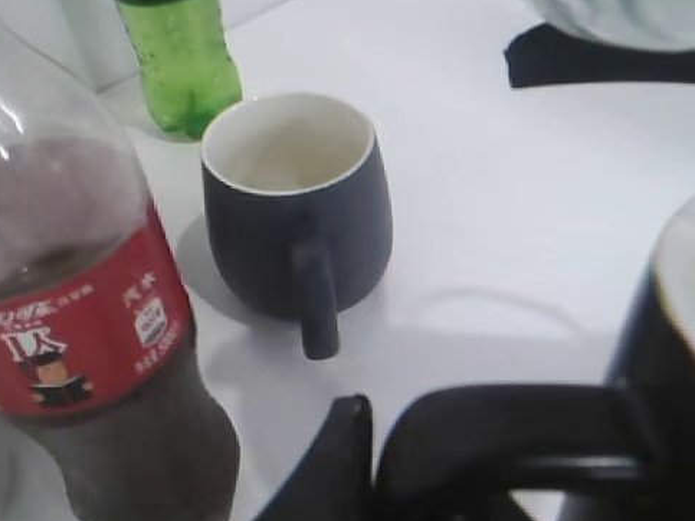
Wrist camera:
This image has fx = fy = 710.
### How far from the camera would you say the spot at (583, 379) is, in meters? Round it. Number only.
0.31

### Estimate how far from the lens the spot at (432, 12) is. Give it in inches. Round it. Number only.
22

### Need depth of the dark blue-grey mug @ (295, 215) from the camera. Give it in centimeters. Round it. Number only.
29

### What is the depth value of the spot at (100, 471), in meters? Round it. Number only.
0.22

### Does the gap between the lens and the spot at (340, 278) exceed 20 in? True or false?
False.

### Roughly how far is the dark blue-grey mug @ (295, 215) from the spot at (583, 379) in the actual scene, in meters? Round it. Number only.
0.15

